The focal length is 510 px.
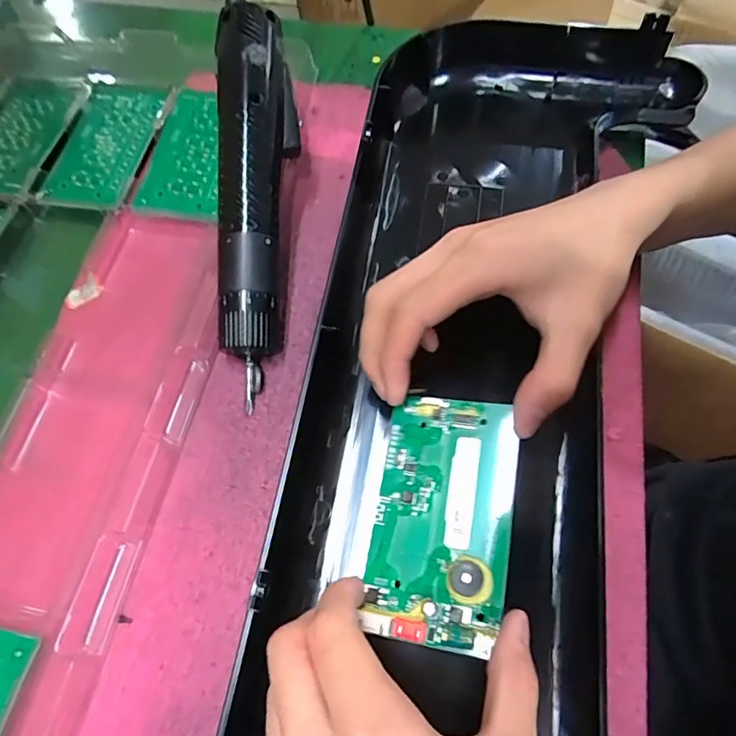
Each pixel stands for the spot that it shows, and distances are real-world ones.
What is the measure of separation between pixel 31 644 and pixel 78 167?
0.30 meters

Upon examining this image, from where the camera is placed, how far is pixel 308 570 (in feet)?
0.78

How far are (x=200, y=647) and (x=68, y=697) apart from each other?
5.7 centimetres

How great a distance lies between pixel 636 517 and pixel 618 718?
0.09 m

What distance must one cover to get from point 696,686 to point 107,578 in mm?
380

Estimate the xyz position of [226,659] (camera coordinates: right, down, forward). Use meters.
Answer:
(-0.064, 0.132, 0.229)

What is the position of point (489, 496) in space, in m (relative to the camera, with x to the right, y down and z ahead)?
(0.055, 0.058, 0.222)

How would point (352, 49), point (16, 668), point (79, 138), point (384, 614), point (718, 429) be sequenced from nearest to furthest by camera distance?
point (384, 614), point (16, 668), point (79, 138), point (352, 49), point (718, 429)

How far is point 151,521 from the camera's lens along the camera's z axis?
259 mm

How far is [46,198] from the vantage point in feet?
1.16

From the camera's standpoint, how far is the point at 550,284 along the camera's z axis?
0.721ft

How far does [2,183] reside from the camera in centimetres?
36.3

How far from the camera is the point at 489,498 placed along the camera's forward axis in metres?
0.22

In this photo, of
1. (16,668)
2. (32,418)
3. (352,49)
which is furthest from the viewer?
(352,49)

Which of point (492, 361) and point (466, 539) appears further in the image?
point (492, 361)

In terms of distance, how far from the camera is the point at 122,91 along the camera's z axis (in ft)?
1.28

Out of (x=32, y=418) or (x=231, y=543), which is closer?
(x=231, y=543)

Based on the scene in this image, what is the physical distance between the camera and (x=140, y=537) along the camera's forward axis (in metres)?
0.26

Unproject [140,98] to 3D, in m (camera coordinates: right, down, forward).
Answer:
(-0.163, -0.193, 0.383)

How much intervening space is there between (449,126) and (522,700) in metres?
0.36

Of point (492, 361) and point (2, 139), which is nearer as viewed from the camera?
point (492, 361)

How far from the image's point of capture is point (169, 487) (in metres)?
0.27

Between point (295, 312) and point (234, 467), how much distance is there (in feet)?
0.32
